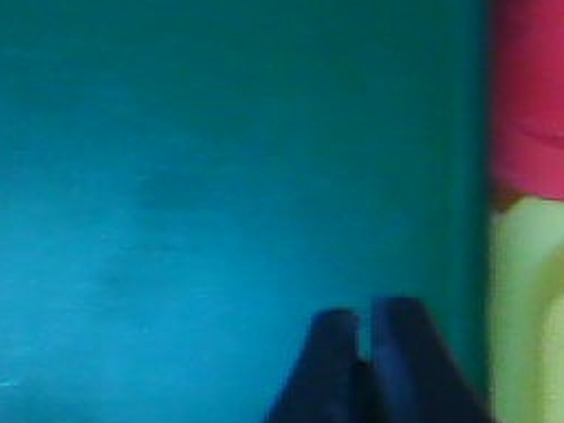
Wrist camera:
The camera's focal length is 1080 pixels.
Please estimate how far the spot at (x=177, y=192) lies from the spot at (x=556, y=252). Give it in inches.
Roughly 3.9 inches.
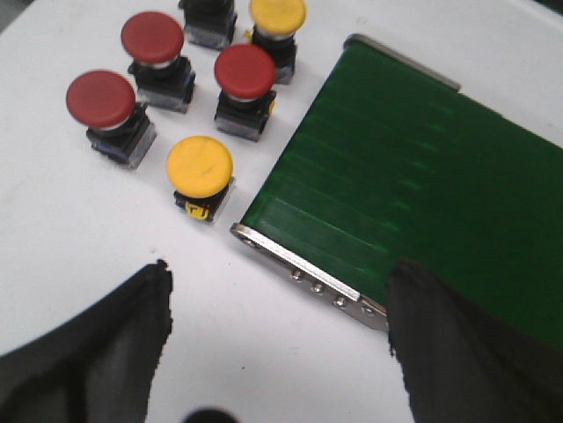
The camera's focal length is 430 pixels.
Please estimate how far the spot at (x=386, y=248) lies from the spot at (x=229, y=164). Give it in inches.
Roughly 4.0 inches.
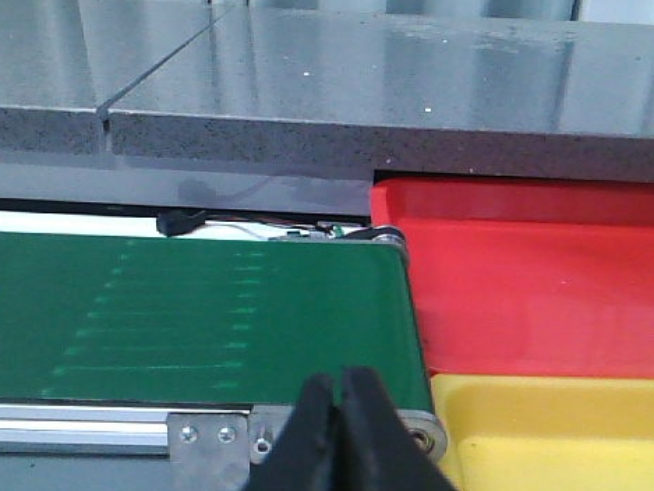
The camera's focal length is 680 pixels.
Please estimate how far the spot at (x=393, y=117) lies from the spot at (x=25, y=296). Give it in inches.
Roughly 12.9 inches.
